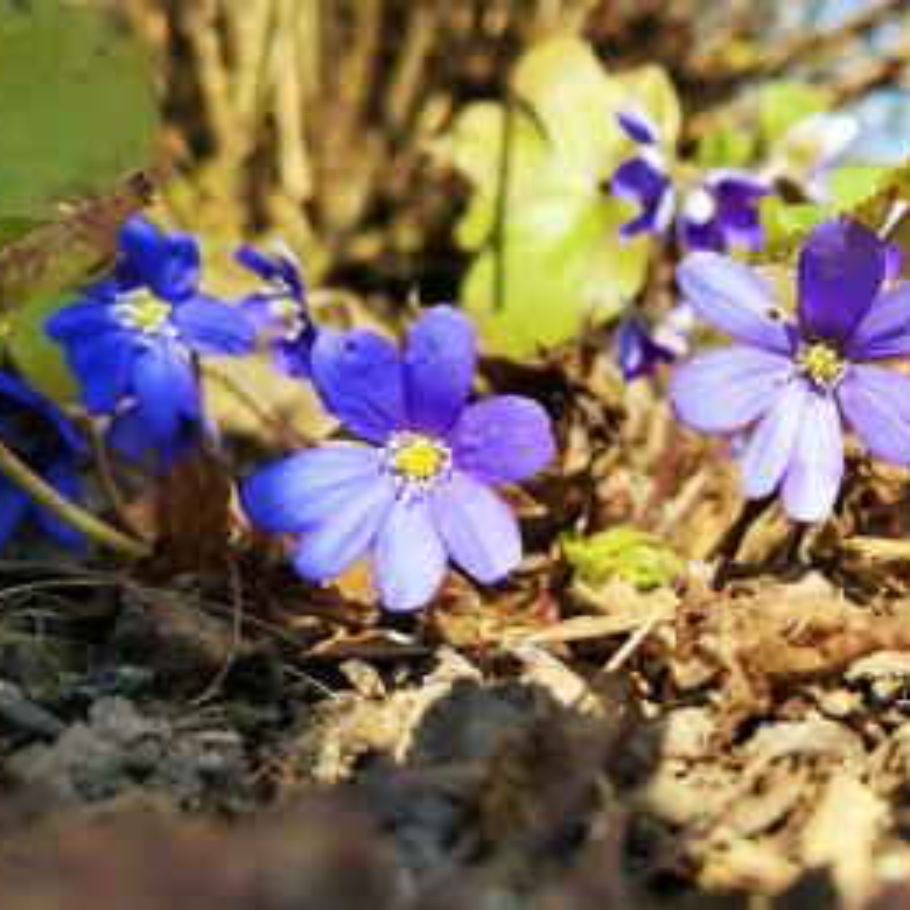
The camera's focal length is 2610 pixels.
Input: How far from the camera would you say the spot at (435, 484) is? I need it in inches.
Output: ~10 in
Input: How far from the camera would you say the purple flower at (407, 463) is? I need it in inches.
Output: ~10 in
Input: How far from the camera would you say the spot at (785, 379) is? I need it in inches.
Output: ~10 in
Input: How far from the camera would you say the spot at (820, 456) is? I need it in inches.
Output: ~10 in
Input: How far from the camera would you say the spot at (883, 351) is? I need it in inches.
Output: ~10 in
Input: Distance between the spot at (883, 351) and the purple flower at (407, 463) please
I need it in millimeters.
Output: ~46 mm
